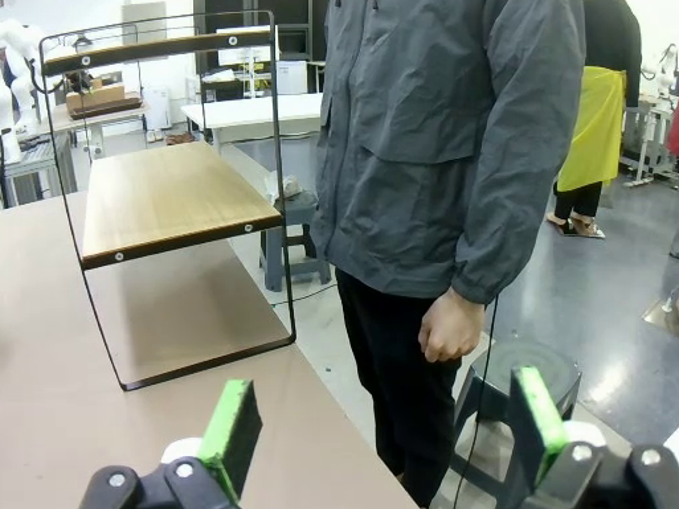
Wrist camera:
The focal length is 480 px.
**Who's closer to the camera, pixel (x=364, y=69) or pixel (x=306, y=107)?**
pixel (x=364, y=69)

**Is pixel (x=499, y=222) more than 650 mm from where the picture was taken? Write 1 for yes and 0 for no.**
0

**the depth at pixel (x=197, y=430)? Answer in millimeters.**
428 mm

**Please report the distance between the lens and pixel (x=470, y=403). Answer in millimeters.**
1164 mm

**Which is the more faraway one, pixel (x=8, y=151) or pixel (x=252, y=255)?**
pixel (x=252, y=255)

